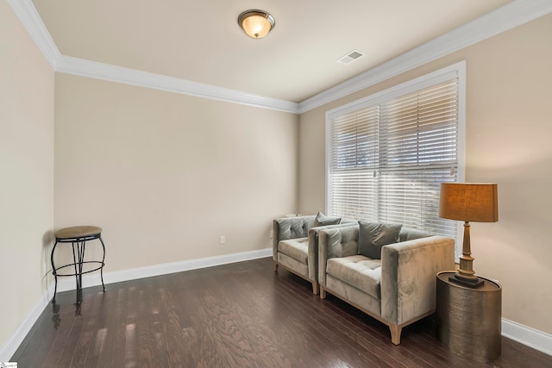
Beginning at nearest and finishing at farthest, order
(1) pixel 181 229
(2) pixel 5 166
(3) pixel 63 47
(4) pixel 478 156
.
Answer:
(2) pixel 5 166
(4) pixel 478 156
(3) pixel 63 47
(1) pixel 181 229

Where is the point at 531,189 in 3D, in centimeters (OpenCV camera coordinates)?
(210, 4, 204)

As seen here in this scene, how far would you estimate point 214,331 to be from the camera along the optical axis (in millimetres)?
2238

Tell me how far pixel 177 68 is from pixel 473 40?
3.35 m

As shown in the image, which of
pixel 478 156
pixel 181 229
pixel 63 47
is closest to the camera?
pixel 478 156

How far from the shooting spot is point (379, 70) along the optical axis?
326cm

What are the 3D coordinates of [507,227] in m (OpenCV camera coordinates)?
(2.02, 0.38, 2.17)

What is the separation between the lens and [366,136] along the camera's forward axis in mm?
3588

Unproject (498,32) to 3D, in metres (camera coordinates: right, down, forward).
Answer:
(1.99, -1.36, 2.23)

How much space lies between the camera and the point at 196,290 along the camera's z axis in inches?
121

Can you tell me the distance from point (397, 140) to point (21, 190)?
393 cm

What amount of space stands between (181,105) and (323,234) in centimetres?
280

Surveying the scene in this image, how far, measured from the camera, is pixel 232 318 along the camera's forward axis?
96.7 inches

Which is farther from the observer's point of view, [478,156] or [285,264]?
[285,264]

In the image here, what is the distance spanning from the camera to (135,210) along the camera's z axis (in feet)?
11.3

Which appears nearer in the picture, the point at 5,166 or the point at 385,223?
the point at 5,166

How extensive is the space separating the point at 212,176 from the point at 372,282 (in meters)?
2.78

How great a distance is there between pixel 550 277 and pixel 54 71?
17.5 ft

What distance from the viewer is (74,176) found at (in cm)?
309

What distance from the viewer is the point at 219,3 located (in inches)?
83.3

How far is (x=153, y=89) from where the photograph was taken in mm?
3559

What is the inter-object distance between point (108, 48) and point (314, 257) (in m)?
3.38

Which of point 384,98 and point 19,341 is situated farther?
point 384,98
